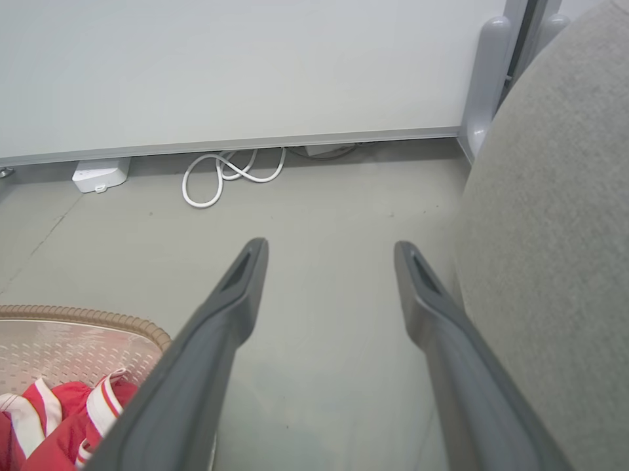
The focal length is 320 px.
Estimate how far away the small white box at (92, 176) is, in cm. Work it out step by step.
True size ≈ 10.5 cm
Opposite edges: (72, 178), (128, 173)
Apparent size = √((128 − 72)² + (178 − 173)²) = 56 px
Depth = focal length × true size ÷ apparent size = 320 × 10.5 ÷ 56 = 60.0 cm
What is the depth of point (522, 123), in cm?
19.4
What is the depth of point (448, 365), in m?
0.07
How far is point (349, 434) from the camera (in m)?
0.33
